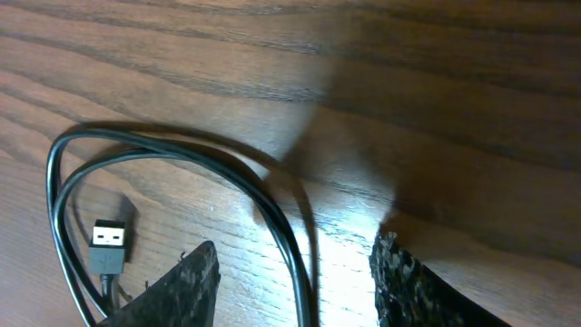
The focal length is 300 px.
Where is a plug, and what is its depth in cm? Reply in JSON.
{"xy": [107, 241], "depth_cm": 13.2}
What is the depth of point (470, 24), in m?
0.071
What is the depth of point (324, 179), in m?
0.096
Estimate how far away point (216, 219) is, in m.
0.118
